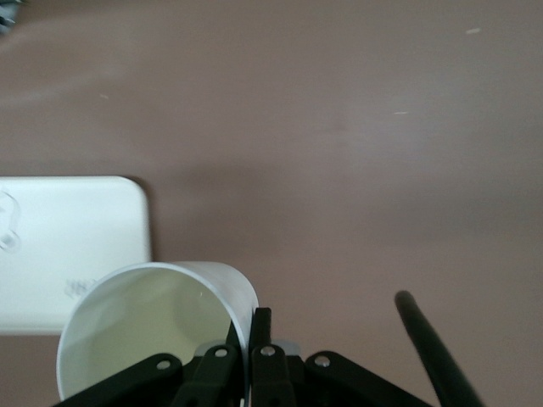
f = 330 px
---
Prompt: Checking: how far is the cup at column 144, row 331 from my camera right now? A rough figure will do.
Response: 7in

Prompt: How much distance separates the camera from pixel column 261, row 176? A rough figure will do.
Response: 17in

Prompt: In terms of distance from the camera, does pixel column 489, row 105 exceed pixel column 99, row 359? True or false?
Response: true

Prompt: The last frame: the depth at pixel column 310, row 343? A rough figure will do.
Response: 18in

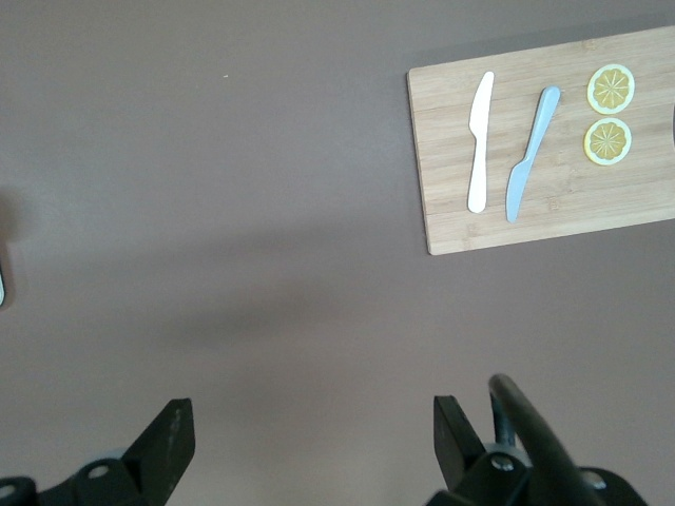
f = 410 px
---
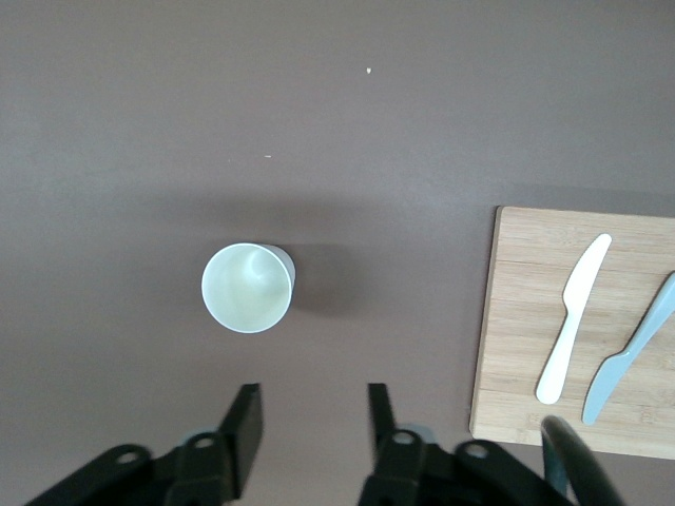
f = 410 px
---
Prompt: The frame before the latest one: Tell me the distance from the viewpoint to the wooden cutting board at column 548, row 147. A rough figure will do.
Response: 20in

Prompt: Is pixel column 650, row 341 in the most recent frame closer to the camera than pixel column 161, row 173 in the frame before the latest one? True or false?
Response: true

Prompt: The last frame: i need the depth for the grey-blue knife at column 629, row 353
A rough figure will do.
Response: 15in

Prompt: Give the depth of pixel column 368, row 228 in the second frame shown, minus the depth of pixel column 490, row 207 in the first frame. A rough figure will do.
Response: 5in

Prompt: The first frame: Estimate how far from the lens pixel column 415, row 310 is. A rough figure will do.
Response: 17in

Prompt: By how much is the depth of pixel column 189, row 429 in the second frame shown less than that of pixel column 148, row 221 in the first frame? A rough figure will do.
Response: 12in

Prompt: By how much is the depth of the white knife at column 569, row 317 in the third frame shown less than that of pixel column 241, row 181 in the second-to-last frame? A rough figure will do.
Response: 6in

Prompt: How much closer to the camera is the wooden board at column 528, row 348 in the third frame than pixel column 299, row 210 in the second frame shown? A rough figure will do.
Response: 6in

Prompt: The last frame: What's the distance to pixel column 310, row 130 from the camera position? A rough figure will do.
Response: 16in

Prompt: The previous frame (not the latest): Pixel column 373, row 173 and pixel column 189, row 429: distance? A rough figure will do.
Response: 17in

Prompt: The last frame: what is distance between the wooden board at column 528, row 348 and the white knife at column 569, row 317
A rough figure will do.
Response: 2in

